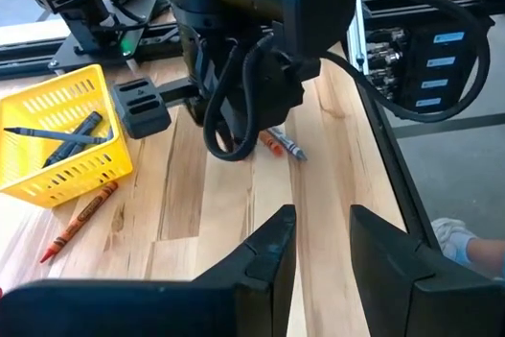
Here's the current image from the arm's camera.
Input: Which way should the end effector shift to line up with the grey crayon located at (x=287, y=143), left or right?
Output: left
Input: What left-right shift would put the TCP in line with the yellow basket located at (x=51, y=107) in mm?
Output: left: 308 millimetres
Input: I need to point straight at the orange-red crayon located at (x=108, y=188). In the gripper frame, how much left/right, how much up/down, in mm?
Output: left: 205 millimetres / down: 74 millimetres
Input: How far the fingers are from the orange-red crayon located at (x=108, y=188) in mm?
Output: 291 millimetres
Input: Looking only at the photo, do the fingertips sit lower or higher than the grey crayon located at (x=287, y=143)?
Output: lower
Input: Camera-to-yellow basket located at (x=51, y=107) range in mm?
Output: 370 millimetres
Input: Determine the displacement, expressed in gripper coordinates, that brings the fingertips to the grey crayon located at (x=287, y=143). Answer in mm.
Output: left: 21 millimetres / down: 35 millimetres / forward: 226 millimetres
